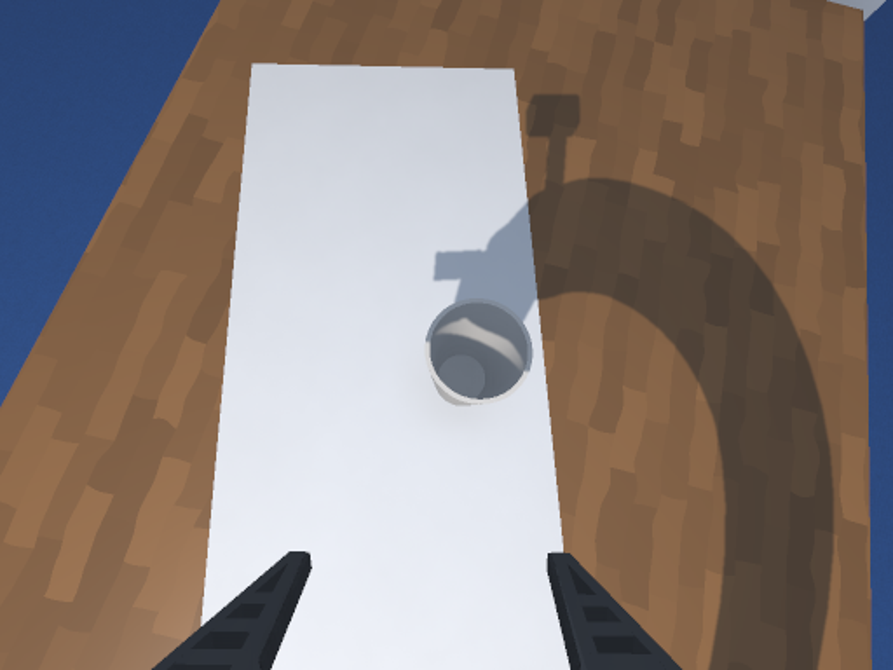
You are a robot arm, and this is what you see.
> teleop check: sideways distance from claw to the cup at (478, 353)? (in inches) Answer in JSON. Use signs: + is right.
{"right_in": 1.0}
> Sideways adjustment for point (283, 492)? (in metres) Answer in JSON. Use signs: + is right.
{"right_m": -0.130}
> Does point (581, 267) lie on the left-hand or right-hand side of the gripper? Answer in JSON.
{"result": "right"}
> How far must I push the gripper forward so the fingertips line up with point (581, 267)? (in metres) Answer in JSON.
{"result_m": 0.318}
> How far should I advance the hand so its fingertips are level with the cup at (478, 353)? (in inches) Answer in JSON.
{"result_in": 9.6}
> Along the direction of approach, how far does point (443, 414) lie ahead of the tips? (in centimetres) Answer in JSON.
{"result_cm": 23.4}
